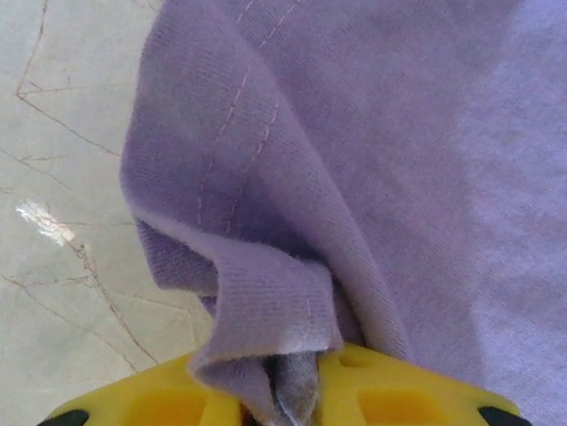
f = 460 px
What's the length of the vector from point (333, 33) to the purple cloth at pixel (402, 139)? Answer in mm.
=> 25
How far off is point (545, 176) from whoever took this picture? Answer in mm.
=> 99
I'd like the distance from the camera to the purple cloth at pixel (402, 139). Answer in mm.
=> 93
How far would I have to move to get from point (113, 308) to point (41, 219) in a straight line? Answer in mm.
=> 23
